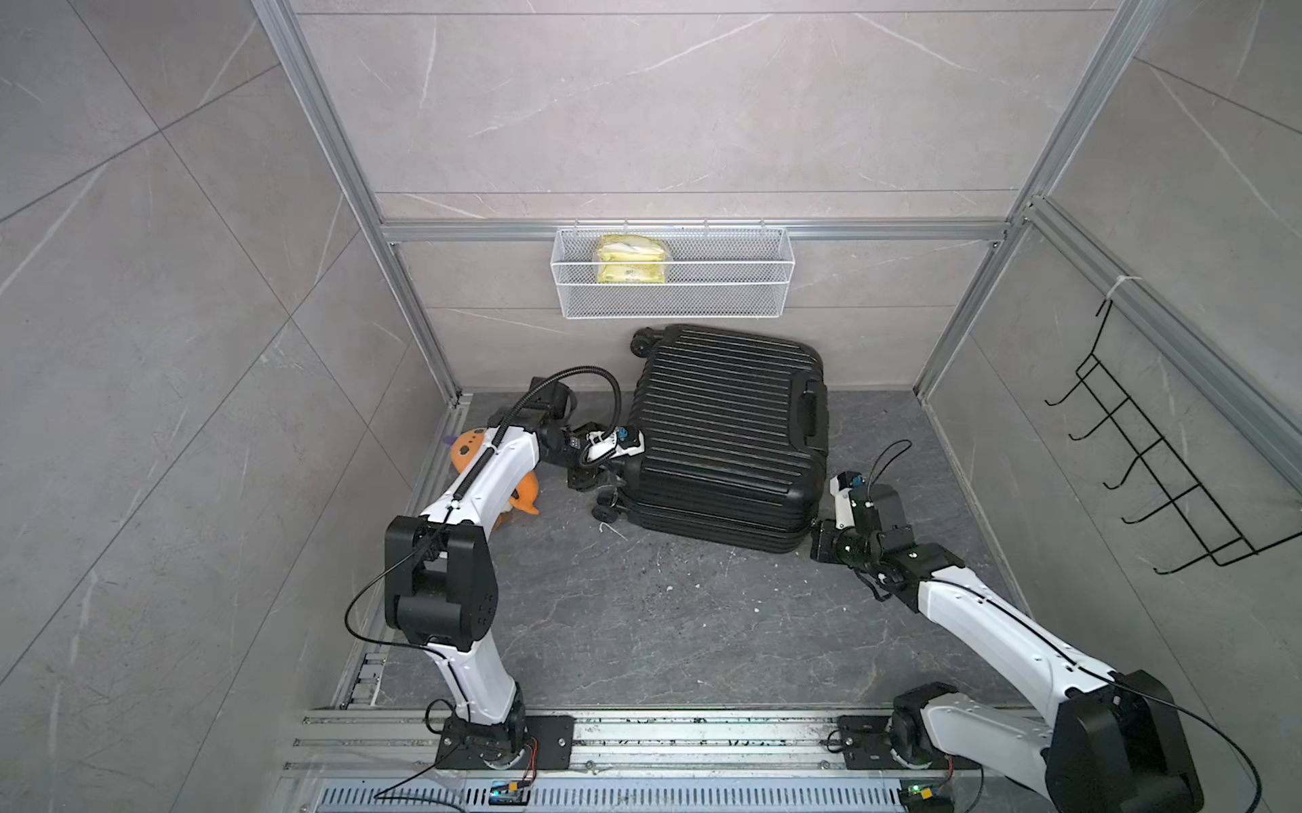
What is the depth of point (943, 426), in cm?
122.5
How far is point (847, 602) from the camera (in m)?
0.899
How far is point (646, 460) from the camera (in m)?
0.828
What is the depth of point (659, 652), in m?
0.842
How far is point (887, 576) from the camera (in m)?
0.620
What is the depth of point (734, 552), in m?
0.960
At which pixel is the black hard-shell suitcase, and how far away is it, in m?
(730, 430), 0.886 m
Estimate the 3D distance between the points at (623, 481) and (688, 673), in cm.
33.6
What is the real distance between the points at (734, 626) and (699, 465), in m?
0.297
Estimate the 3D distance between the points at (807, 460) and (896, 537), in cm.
22.3
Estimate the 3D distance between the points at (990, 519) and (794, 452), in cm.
54.2
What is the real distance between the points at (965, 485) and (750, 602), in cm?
60.0
